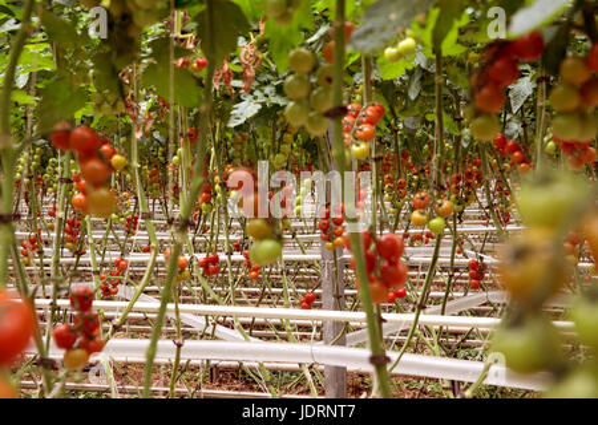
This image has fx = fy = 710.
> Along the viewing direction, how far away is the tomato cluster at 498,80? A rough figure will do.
74 centimetres
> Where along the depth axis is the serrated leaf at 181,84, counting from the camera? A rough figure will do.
100 centimetres
